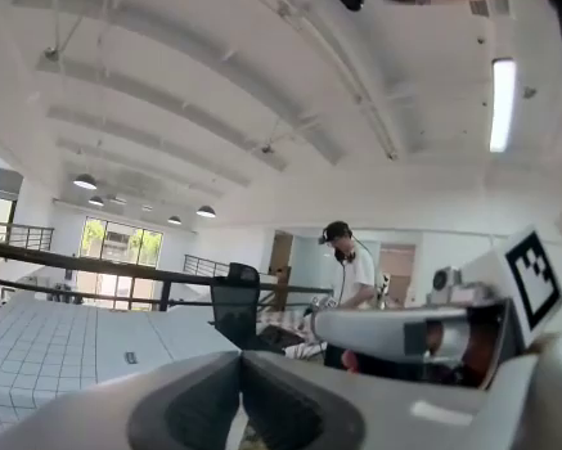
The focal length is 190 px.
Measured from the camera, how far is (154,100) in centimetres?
252.2

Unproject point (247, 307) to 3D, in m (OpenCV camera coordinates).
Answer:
(-0.260, 0.689, 1.493)

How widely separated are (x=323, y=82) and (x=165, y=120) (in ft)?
8.785

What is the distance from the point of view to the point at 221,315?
1286 mm

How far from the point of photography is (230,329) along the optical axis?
1.305 m

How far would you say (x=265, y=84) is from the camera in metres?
2.505

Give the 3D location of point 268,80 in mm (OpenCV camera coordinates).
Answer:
(-88, -2006, 2443)

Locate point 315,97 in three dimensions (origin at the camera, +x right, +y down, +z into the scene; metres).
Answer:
(0.564, -1.858, 2.688)

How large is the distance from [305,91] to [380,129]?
1.240 m

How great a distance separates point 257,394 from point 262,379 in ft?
0.040

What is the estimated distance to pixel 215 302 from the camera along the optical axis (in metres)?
1.276

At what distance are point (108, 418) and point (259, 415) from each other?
3.08 inches

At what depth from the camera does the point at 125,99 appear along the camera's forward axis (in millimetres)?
2302

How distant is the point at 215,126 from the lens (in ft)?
10.607

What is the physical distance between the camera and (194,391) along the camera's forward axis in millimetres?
52

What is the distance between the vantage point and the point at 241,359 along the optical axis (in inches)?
3.31
